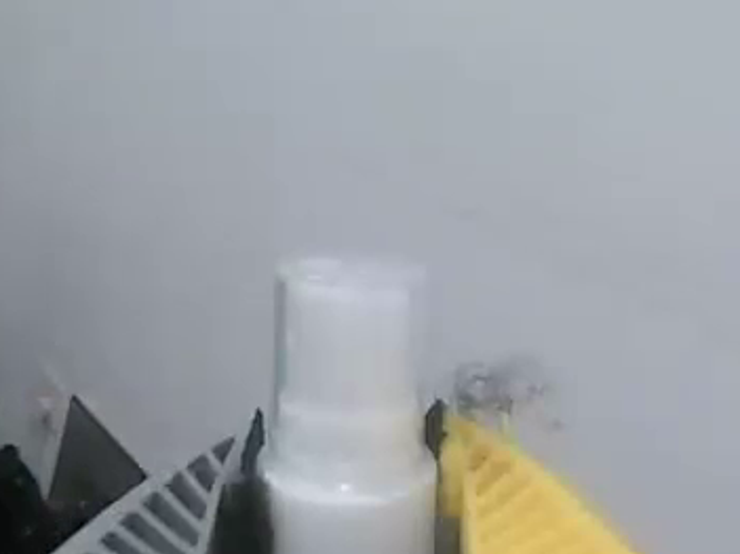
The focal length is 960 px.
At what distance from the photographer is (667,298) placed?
58.2 centimetres

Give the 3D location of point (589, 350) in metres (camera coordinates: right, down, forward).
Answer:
(0.143, 0.048, 0.621)

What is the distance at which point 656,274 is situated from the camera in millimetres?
585

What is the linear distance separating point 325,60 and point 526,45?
0.617 feet

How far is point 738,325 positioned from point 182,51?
1.819ft

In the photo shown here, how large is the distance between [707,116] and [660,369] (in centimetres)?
15.5

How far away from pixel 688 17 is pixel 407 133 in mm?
222

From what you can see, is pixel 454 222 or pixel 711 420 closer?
pixel 711 420

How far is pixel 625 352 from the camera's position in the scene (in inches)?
23.79

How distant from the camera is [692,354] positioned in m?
0.574

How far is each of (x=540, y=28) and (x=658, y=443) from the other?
27.8 centimetres

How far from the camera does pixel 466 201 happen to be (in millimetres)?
679

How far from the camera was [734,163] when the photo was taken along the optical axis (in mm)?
548

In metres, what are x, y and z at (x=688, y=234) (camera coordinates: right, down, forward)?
(0.190, -0.025, 0.570)

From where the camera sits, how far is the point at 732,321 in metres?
0.556

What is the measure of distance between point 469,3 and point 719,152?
0.694 feet

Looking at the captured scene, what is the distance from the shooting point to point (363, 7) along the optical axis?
73.1 centimetres

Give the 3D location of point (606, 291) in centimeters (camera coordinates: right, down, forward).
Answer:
(15.1, 0.9, 61.1)

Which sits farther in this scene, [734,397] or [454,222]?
[454,222]

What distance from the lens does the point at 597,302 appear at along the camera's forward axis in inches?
24.20
